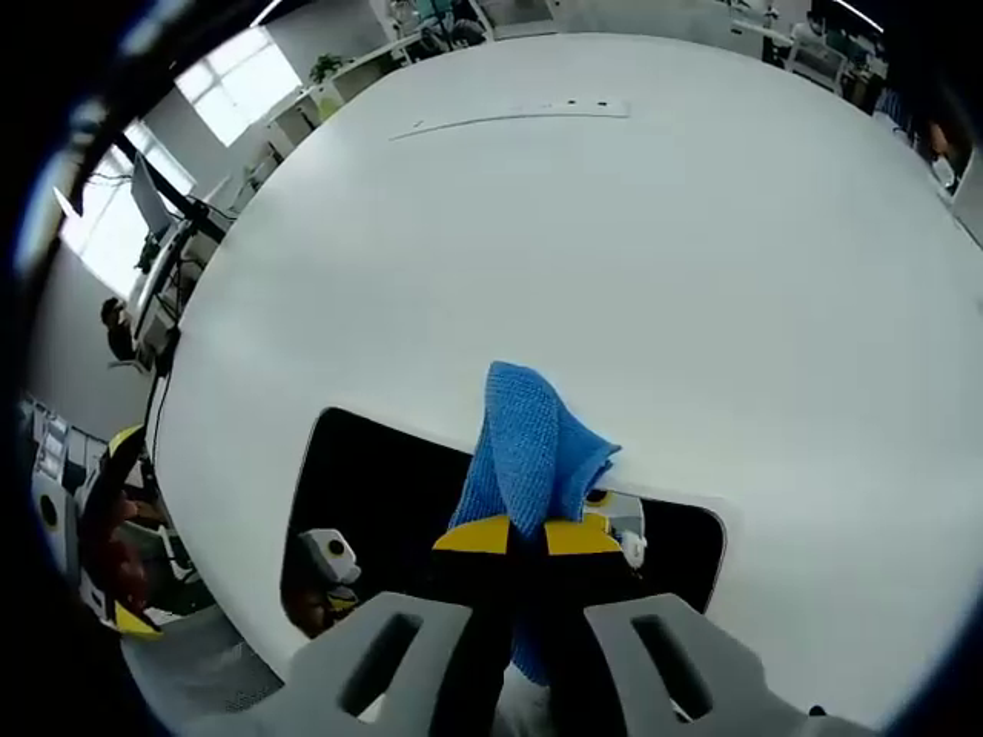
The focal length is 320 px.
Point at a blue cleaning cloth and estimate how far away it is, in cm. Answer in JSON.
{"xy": [538, 461], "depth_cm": 10.9}
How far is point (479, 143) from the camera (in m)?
0.257
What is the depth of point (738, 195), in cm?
16.9
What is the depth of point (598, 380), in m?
0.149
